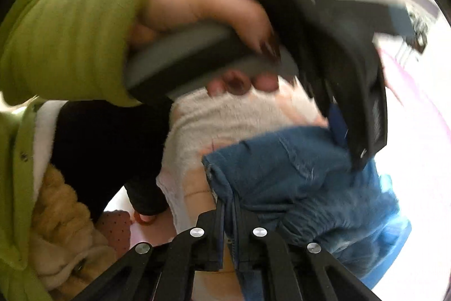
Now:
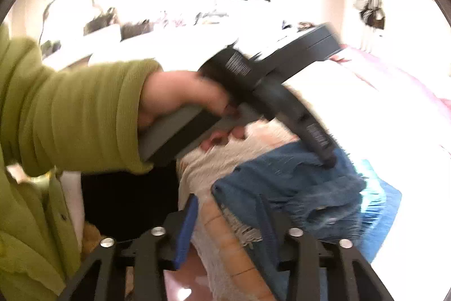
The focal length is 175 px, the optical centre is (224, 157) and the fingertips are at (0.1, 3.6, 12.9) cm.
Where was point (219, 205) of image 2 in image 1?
[207, 179]
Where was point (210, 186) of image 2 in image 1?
[203, 150]
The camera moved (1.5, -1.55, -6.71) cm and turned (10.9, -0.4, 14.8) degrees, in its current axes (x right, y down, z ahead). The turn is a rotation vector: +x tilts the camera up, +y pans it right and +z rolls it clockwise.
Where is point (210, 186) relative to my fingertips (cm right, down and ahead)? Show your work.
In image 1: (203, 150)
Lens distortion: small
With the camera's turn undone = (203, 150) rotated by (-10.9, 0.4, -14.8) degrees = (207, 189)
Parallax in x = 207 - 210 = -3 px, too small to triangulate
Depth ≈ 24.3 cm
Right of the camera = (x - centre x) * depth / focal length = (210 - 224) * 24.3 / 175 = -1.9 cm
Down from the camera = (y - centre y) * depth / focal length = (186 - 157) * 24.3 / 175 = 4.0 cm
Offset = (right, down, depth) - fingertips = (-1.9, 4.0, 24.3) - (0.1, 3.6, 12.9) = (-2.0, 0.4, 11.4) cm
Would the fingertips close on that exact spot? no
